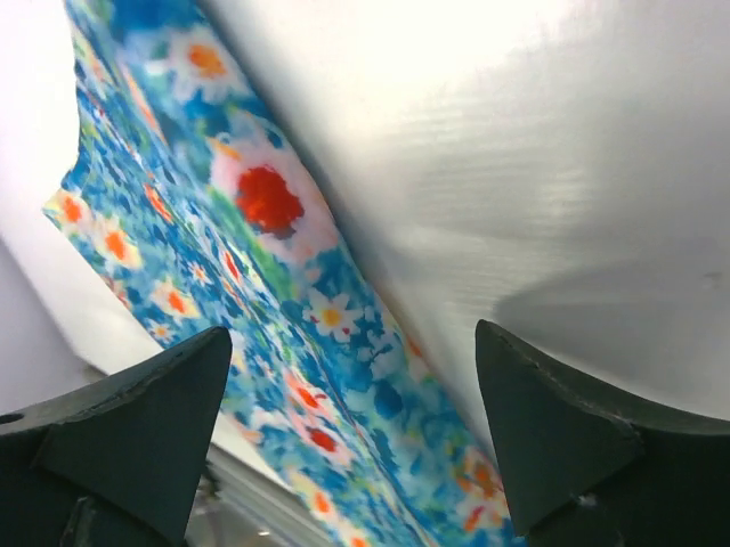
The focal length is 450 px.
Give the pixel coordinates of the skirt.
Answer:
(262, 262)

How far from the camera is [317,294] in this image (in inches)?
6.57

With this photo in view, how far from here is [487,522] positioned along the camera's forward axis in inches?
7.43

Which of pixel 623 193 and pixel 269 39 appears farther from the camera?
pixel 269 39

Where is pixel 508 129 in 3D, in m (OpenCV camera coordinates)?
(0.038, -0.040, 0.123)

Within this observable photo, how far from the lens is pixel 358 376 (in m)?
0.174

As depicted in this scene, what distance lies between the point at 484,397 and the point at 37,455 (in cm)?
11.8

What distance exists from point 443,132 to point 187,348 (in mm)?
95

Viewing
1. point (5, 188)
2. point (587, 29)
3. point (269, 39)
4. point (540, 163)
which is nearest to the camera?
point (587, 29)

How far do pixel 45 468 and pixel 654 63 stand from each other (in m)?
0.136

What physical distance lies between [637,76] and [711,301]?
0.058 metres

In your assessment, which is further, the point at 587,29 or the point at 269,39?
the point at 269,39

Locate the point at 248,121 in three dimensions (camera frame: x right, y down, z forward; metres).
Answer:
(-0.043, -0.056, 0.161)

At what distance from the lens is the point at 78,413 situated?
0.255 ft

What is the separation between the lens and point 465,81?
0.404 ft

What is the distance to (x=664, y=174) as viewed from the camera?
0.105 m

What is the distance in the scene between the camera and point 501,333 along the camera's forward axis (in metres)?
0.132

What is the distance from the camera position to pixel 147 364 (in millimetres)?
108
